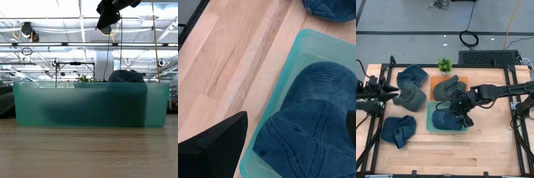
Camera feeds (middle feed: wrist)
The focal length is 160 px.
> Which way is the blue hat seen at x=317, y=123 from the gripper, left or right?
Right, I think.
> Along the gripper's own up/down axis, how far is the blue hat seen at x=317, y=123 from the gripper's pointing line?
The blue hat seen at x=317, y=123 is 7.4 cm down.
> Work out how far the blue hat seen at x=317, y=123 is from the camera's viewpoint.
The blue hat seen at x=317, y=123 sits about 23.8 cm away.
